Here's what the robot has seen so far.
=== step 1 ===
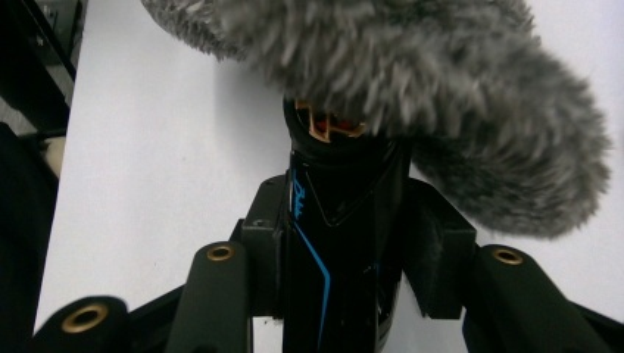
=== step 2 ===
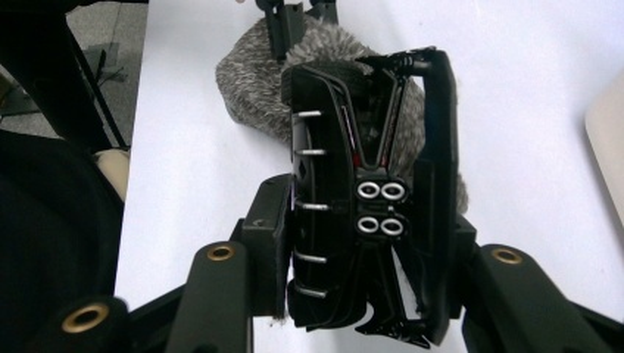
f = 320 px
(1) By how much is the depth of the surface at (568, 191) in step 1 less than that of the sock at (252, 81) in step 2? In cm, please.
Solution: 10.6 cm
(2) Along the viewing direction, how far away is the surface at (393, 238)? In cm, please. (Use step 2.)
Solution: 7.5 cm
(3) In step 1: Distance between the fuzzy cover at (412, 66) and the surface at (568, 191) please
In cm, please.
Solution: 4.7 cm
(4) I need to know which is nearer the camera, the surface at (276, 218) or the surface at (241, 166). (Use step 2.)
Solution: the surface at (276, 218)
